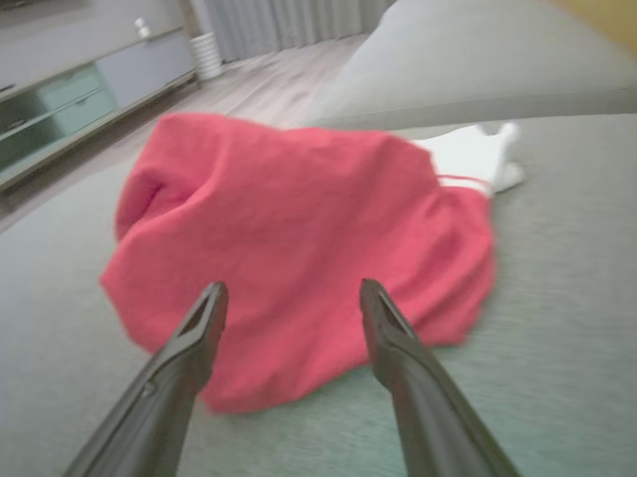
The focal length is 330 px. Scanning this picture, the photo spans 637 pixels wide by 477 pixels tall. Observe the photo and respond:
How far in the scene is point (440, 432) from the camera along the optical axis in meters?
0.062

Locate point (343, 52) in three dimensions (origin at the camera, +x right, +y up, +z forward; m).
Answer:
(0.197, 1.536, 2.837)

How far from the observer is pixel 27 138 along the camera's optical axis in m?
1.701

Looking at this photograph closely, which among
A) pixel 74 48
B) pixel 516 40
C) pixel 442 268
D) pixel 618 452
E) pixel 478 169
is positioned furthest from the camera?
pixel 74 48

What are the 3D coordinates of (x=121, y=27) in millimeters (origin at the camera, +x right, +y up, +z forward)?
(-1575, 1700, 2569)

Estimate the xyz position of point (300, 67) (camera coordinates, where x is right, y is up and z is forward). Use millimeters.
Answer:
(-152, 1367, 2715)

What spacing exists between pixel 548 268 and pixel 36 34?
9.639 ft

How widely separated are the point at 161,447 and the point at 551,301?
0.623 ft

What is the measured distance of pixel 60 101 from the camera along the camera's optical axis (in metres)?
1.807

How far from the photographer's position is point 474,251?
0.189m

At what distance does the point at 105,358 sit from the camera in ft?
0.672

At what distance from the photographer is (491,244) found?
19.2cm

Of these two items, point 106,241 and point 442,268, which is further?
point 106,241

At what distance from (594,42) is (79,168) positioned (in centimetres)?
233.9

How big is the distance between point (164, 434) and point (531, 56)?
71.6 cm

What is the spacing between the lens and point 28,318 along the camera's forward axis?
25.6 centimetres

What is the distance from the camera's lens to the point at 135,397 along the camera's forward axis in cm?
6.1

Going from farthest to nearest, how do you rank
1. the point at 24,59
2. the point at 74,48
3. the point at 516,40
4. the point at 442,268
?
the point at 74,48 > the point at 24,59 > the point at 516,40 > the point at 442,268

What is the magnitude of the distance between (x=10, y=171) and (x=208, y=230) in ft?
7.112

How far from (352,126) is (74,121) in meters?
2.060

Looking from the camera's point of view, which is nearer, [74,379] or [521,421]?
[521,421]

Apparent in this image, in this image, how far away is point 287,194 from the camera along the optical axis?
16.7 centimetres
